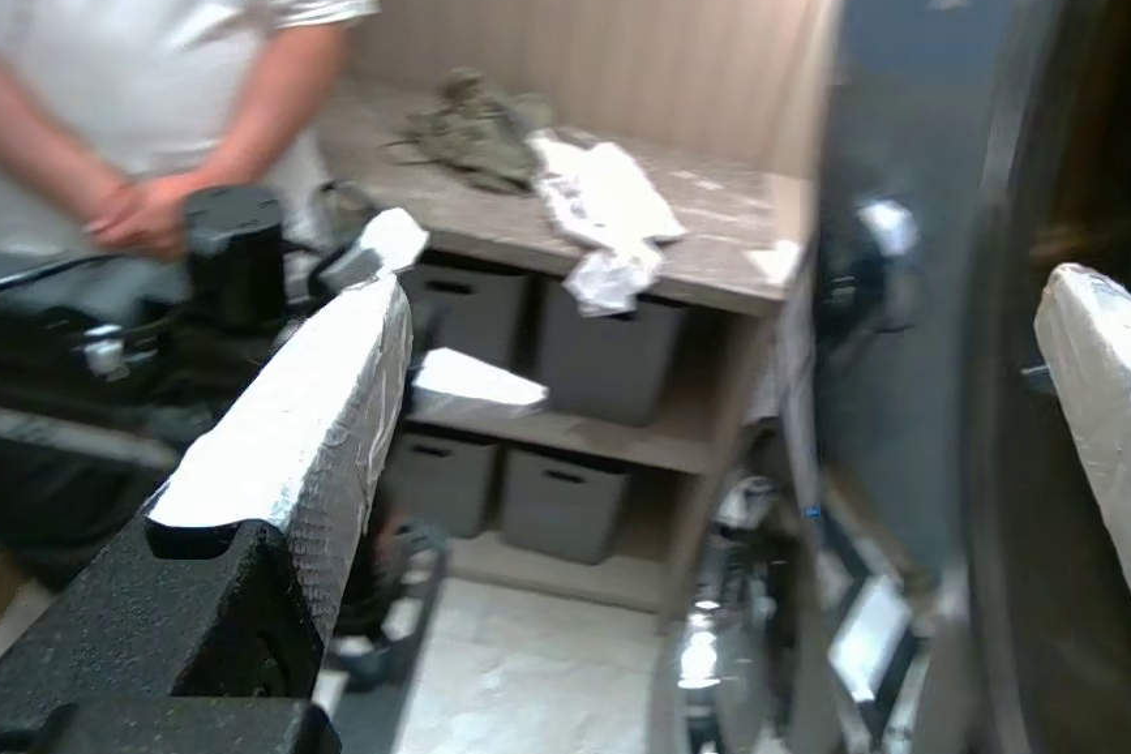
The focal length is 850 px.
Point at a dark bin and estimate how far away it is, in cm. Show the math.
Location: (604, 355)
Endpoints: (538, 344), (668, 366)
Apparent size = √((668 - 538)² + (366 - 344)²) = 132 px
Actual size ≈ 22.4 cm
Distance = focal length × actual size / apparent size = 850 × 22.4 / 132 = 144.2 cm
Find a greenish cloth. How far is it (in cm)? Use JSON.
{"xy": [471, 133], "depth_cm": 138.3}
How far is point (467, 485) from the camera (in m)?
1.677
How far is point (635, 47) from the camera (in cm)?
155.0
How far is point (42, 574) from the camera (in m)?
1.081
